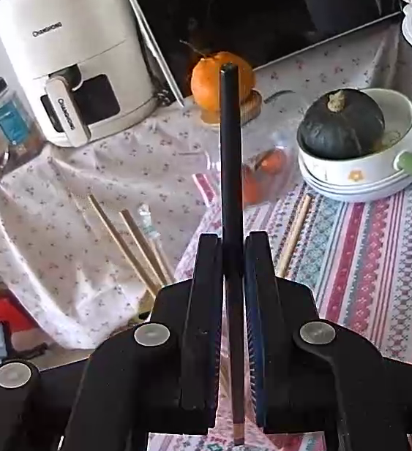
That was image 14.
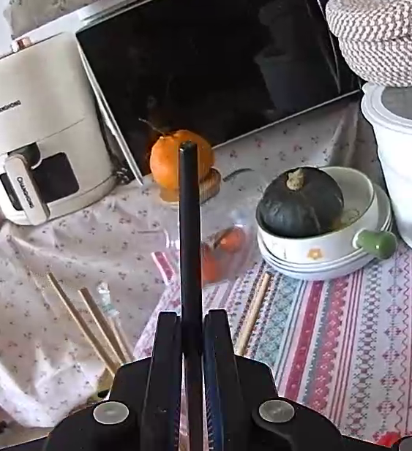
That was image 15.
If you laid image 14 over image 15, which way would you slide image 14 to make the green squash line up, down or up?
Down
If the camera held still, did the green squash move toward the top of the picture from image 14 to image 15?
No
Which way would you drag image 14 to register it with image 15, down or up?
Down
